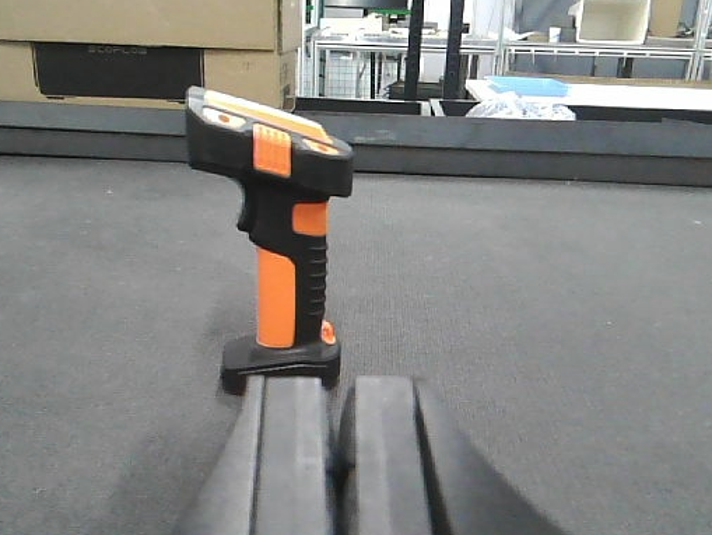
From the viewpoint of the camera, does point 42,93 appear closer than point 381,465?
No

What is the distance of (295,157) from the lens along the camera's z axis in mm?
381

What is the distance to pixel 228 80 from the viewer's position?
3.289ft

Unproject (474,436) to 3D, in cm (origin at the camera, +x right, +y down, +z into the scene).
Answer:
(6.8, 9.7, 40.6)

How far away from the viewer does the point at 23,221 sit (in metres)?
0.74

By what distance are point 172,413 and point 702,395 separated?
1.094 feet

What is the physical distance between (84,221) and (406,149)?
0.45 meters

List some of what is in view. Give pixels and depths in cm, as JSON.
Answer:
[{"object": "scanner gun", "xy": [274, 256], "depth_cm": 41.7}]

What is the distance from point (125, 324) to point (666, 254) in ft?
1.72

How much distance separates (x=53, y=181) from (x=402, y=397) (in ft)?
2.92

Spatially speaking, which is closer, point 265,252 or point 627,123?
point 265,252

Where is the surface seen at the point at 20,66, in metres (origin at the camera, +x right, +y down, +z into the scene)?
(-0.490, -0.293, 0.993)

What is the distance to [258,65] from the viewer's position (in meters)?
0.99

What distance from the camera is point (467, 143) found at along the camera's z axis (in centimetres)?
97.2

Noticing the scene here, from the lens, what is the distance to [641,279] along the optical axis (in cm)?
64.4

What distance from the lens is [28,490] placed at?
1.141 ft

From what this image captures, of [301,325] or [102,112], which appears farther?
[102,112]

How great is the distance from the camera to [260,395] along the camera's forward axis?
104mm
